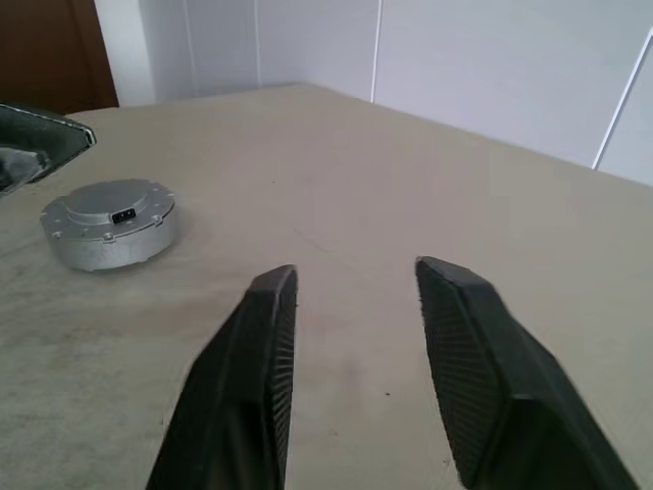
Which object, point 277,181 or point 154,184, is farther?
point 277,181

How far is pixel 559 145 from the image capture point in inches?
20.47

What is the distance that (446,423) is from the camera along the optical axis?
7.8 cm

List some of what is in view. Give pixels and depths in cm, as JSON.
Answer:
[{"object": "closed round silver casing", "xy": [109, 222], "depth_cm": 27.9}]

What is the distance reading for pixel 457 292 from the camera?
0.074 metres

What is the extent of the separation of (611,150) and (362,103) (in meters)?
0.394

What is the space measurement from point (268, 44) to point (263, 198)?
27.58 inches

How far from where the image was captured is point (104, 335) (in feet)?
0.766

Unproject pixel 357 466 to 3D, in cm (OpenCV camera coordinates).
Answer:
(1.5, 8.9, 16.2)

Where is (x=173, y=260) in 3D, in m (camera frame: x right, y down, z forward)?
(-0.109, 0.012, 0.296)

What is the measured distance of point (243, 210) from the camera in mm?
360

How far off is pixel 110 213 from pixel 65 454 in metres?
0.156

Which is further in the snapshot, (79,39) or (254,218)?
(79,39)

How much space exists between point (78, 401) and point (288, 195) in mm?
246

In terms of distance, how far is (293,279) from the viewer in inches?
3.67

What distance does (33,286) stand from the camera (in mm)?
271

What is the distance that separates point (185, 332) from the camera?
23.6 centimetres

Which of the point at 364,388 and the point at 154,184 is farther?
the point at 154,184
